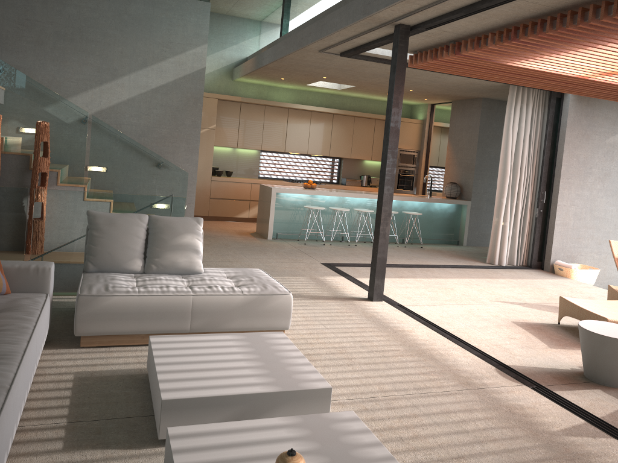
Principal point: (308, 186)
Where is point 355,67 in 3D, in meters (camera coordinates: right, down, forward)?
(0.74, -1.88, 8.43)

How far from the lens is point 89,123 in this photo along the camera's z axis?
8041 mm

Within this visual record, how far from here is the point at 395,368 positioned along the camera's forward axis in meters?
3.91

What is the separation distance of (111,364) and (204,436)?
1.51m

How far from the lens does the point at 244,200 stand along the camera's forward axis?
36.4 ft

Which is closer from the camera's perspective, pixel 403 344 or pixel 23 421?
pixel 23 421

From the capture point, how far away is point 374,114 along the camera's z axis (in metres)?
11.9

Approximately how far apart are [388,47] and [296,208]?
3.68 m

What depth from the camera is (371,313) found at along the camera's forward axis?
5275 mm

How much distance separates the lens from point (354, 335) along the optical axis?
4552 millimetres

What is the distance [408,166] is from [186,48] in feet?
19.8

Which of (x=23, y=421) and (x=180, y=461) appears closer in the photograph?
(x=180, y=461)

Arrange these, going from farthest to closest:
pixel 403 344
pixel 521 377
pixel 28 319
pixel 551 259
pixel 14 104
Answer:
pixel 551 259 → pixel 14 104 → pixel 403 344 → pixel 521 377 → pixel 28 319

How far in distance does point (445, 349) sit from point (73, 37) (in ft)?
22.2

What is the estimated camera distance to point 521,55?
5692 millimetres

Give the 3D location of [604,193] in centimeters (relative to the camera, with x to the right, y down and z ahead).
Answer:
(492, 12, 888)

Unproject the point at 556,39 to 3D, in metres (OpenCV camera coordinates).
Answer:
(2.26, -1.35, 4.87)

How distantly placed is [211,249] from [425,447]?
5379 mm

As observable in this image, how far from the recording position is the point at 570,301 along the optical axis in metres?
5.39

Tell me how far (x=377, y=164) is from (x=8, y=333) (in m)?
10.5

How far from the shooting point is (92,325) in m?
3.70

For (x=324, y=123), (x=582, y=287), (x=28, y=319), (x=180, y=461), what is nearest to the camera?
(x=180, y=461)

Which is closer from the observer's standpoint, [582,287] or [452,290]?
[452,290]
